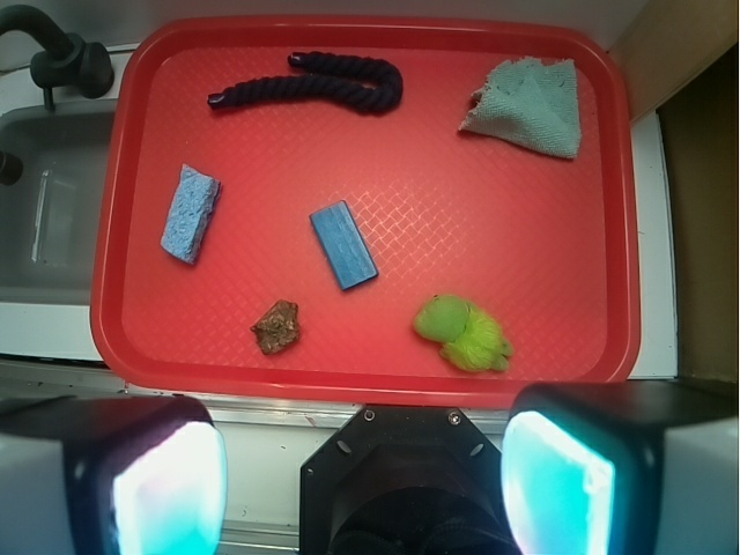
Operator: Is it more than 160 mm from the camera to the red tray @ (x=382, y=359)?
Robot: Yes.
Operator: Range to the spot at (x=161, y=72)? Reply in plain English.
Robot: The scene depth at the spot at (x=161, y=72) is 321 mm.
Operator: Seen from the camera, which is farther off, the whole tray @ (x=382, y=195) or the spot at (x=493, y=335)? Reply in plain English.
Robot: Of the whole tray @ (x=382, y=195) and the spot at (x=493, y=335), the one with the larger depth is the whole tray @ (x=382, y=195).
